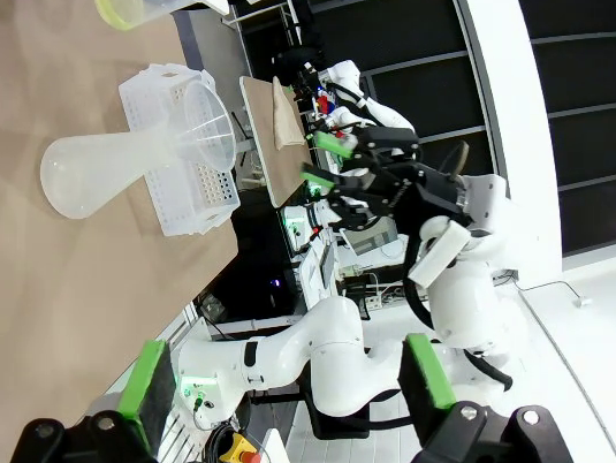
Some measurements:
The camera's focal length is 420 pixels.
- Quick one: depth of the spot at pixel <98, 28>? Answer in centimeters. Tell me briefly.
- The camera sees the spot at pixel <98, 28> at a depth of 56.4 centimeters.
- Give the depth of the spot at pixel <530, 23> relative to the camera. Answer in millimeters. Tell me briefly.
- The spot at pixel <530, 23> has a depth from the camera of 3820 millimeters.
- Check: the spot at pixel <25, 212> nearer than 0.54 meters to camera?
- Yes
